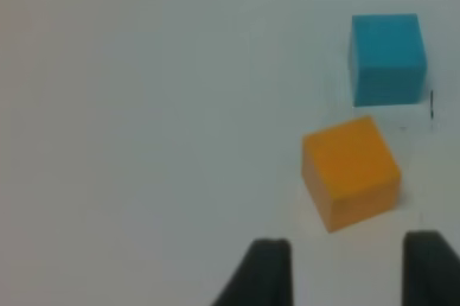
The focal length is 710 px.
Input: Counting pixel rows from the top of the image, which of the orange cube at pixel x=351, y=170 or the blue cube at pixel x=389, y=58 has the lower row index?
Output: The blue cube
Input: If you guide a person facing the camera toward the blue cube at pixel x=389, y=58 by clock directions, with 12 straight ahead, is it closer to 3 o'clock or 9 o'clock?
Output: 9 o'clock
